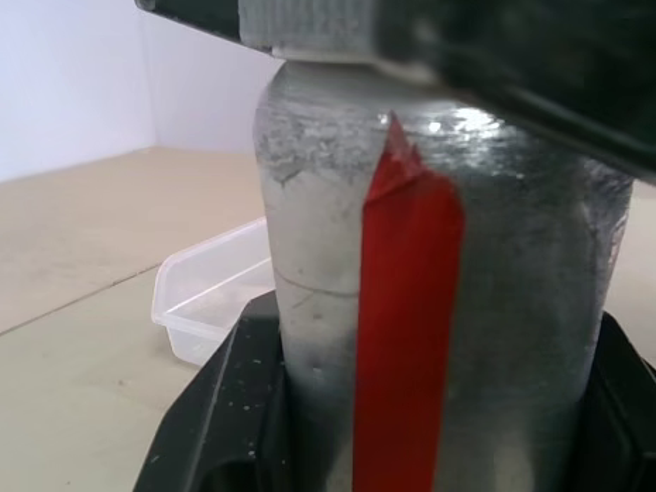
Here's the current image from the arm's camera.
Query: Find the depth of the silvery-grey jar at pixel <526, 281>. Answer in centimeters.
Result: 5.5
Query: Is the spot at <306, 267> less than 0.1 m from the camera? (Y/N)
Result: Y
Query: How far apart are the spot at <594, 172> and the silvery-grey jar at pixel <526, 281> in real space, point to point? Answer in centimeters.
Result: 1.3
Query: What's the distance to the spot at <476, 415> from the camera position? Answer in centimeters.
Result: 5.9
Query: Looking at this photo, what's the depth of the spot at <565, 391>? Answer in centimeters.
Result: 6.1
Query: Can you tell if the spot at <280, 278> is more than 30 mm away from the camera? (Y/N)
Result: Y
